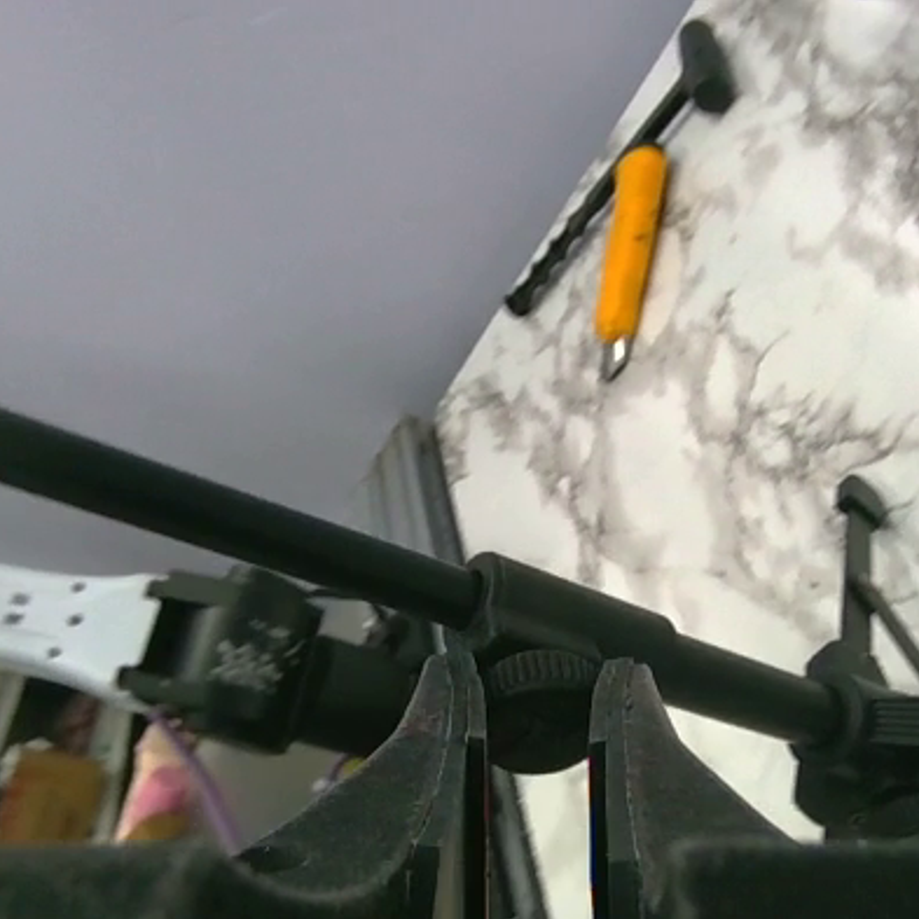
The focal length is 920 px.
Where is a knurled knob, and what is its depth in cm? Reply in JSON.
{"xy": [534, 707], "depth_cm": 14.2}
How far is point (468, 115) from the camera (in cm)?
61.4
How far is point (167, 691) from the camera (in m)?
0.44
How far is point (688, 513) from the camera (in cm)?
39.1
